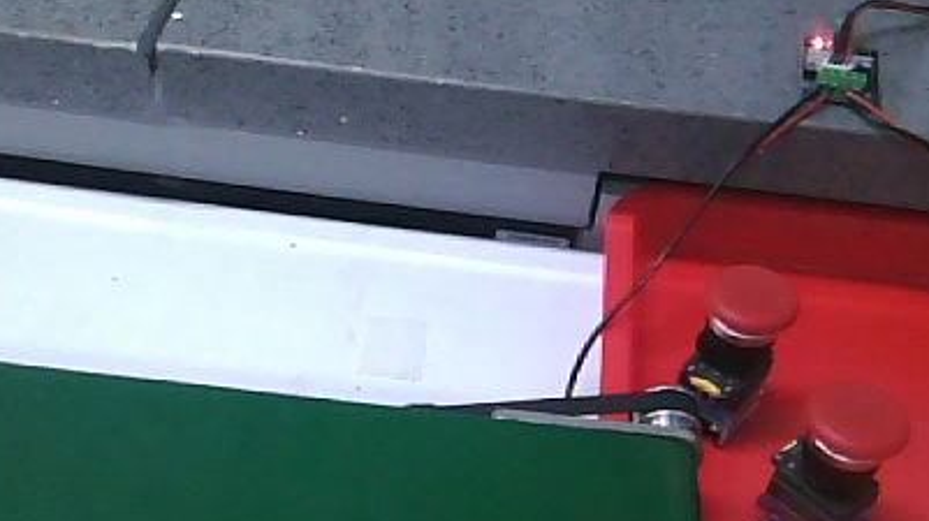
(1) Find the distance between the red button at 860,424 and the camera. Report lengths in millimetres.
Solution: 421 millimetres
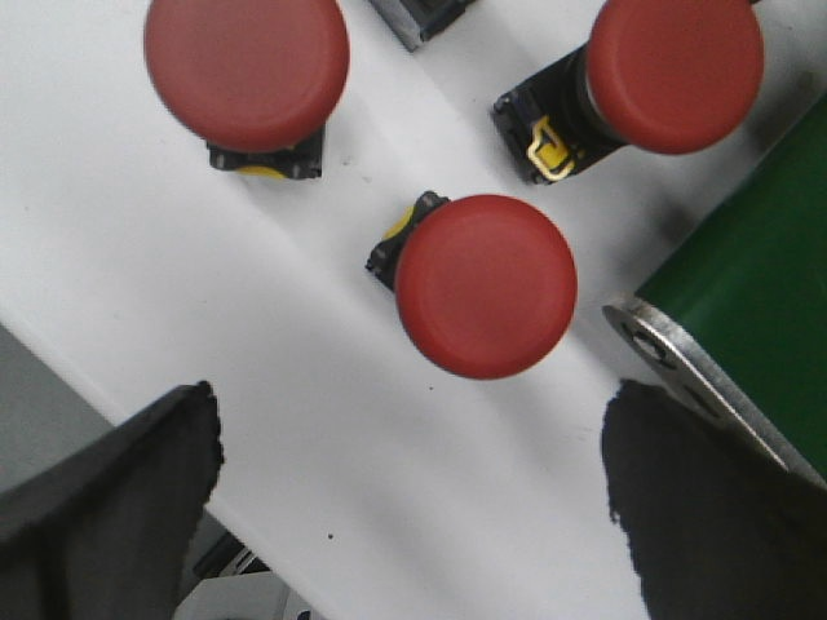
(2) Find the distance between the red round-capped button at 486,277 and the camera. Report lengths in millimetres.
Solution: 128 millimetres
